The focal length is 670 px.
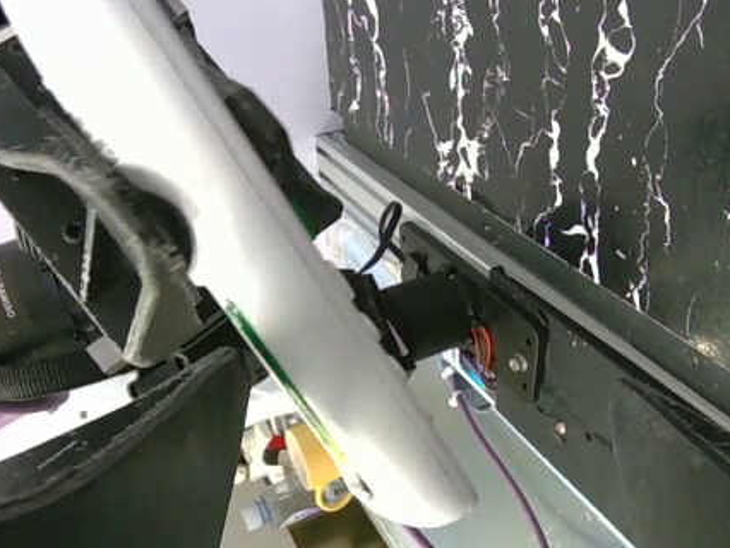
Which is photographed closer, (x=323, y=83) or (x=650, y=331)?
(x=650, y=331)

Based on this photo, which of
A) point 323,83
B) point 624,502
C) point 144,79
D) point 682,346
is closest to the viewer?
point 144,79

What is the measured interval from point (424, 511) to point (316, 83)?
636mm

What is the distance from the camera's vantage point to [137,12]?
11.4cm

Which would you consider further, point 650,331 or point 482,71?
point 482,71

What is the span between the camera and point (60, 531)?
3.09 inches

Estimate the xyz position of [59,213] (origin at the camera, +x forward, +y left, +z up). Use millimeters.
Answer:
(189, 81, 16)

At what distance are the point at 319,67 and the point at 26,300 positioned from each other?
51.5 cm

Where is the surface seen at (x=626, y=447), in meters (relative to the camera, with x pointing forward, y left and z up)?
(0.134, -0.055, -0.036)

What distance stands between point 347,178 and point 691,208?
0.434 m

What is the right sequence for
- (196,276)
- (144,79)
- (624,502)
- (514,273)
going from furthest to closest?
(514,273) → (624,502) → (196,276) → (144,79)

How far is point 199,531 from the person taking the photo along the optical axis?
0.120 meters

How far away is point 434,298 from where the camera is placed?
507mm

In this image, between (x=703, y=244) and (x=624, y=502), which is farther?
(x=624, y=502)

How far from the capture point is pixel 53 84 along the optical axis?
0.132 metres

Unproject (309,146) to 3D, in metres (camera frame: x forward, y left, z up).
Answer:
(0.754, 0.059, 0.139)

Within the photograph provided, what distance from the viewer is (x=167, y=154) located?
120mm

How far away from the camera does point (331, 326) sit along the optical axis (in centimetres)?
12.8

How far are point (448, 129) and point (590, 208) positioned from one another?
0.157 m

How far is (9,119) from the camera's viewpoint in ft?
0.576

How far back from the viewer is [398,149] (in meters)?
0.589

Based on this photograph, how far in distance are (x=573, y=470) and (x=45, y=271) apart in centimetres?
35.6

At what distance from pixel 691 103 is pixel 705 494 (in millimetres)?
253
